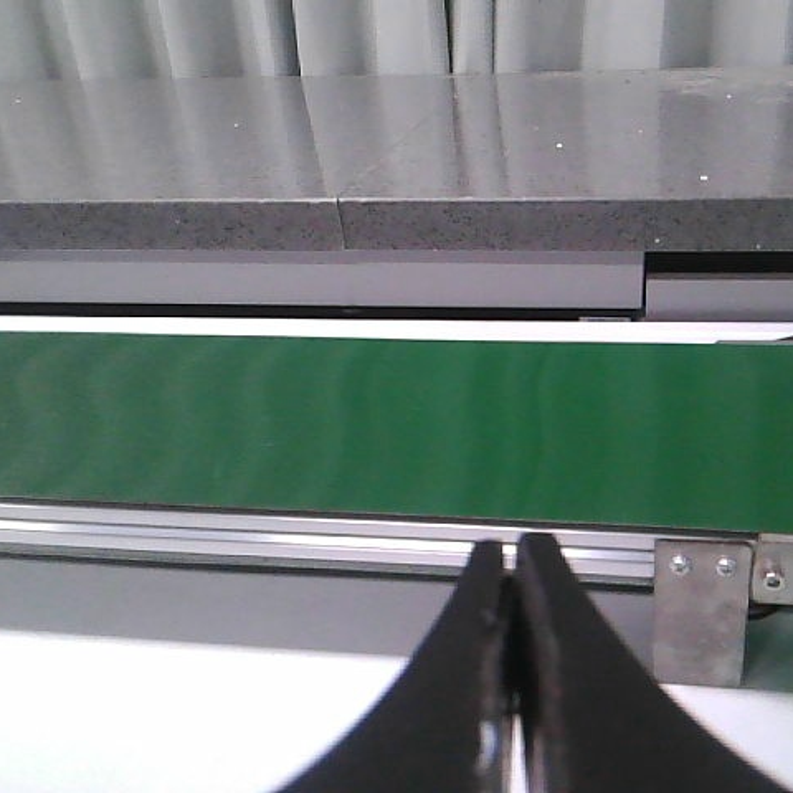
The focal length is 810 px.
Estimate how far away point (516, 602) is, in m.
0.093
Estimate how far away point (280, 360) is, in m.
0.424
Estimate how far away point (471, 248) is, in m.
0.595
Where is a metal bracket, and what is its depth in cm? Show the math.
Location: (701, 574)
Opposite edges: (655, 609), (747, 614)
Size in the image = sqrt((747 - 655)^2 + (614 - 609)^2) = 92 px
Real size ≈ 3.3 cm
Distance = focal length * real size / size in the image = 810 * 3.3 / 92 = 29.1 cm
